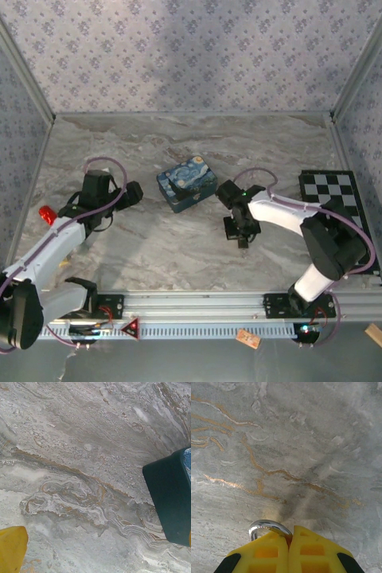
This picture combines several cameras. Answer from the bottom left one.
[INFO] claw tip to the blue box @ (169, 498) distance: 0.142 m
